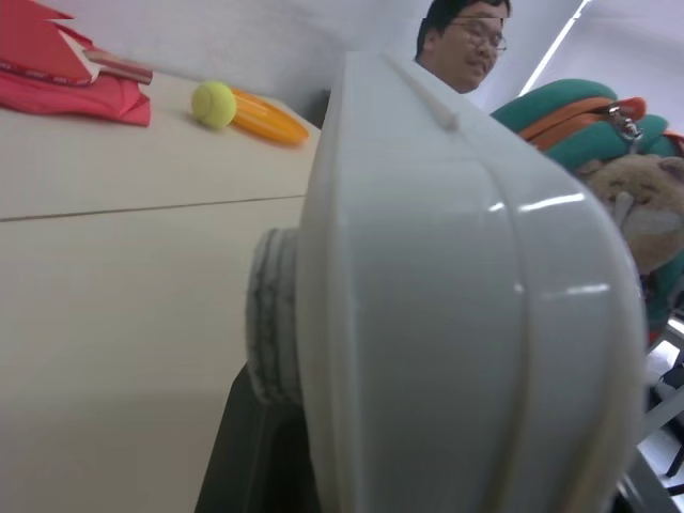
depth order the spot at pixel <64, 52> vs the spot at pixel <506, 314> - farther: The spot at pixel <64, 52>.
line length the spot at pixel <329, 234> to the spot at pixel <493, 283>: 0.020 metres.
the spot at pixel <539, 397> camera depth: 0.048 metres.
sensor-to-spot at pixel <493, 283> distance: 0.049 metres.
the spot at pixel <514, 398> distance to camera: 0.048 metres.
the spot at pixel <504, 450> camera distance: 0.050 metres.
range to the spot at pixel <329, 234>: 0.051 metres.
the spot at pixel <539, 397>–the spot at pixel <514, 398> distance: 0.003 metres.
